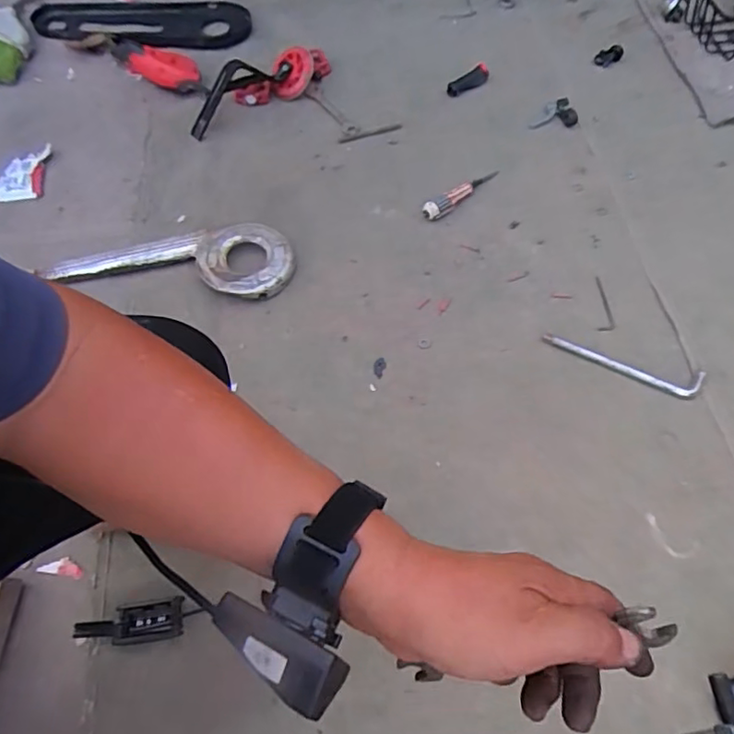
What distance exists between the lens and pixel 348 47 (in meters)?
1.310

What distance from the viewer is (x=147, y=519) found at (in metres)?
0.314

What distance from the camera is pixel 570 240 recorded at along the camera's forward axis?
100.5 centimetres

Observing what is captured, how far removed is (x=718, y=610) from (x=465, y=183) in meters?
0.771

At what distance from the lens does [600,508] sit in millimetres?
807

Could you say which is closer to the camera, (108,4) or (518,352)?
(518,352)

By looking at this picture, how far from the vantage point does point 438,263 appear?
1002mm

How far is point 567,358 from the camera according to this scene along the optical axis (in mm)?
898

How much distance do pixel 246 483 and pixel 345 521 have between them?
53 mm

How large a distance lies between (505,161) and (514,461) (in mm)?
589

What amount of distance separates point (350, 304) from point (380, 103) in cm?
50.1

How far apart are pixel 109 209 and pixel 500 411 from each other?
2.703ft

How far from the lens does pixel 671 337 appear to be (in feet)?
2.988

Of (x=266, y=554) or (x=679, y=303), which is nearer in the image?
(x=266, y=554)

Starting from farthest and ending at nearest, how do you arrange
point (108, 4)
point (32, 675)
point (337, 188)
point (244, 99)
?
point (108, 4) → point (244, 99) → point (337, 188) → point (32, 675)

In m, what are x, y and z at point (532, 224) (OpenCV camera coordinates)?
(0.299, -0.257, 1.029)

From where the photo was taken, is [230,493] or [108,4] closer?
[230,493]

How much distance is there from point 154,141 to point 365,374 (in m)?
0.699

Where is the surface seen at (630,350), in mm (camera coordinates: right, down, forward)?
(417, -26, 900)

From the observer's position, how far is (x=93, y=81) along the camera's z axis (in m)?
1.278

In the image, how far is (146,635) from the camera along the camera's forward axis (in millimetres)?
735

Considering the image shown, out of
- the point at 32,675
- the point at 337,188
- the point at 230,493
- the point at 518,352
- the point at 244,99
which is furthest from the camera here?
the point at 244,99

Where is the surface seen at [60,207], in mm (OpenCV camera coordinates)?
(-569, -299, 1108)
